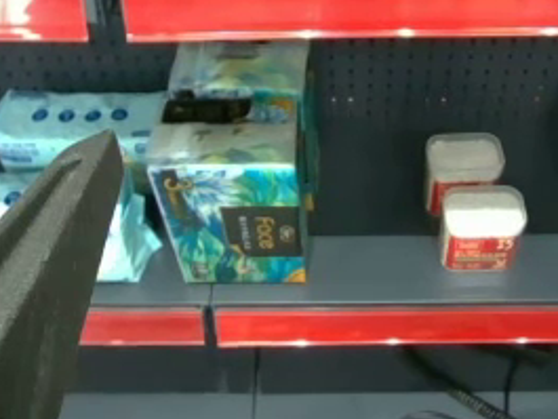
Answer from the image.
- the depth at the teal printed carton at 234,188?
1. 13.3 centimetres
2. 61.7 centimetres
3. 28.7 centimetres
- 2
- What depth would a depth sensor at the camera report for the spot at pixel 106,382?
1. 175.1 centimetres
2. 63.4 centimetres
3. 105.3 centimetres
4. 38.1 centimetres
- 3
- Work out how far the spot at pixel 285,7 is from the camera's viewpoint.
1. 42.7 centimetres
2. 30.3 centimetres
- 1
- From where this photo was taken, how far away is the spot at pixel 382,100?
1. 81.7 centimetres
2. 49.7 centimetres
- 1
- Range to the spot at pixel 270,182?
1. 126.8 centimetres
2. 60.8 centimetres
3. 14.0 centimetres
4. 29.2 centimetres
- 2
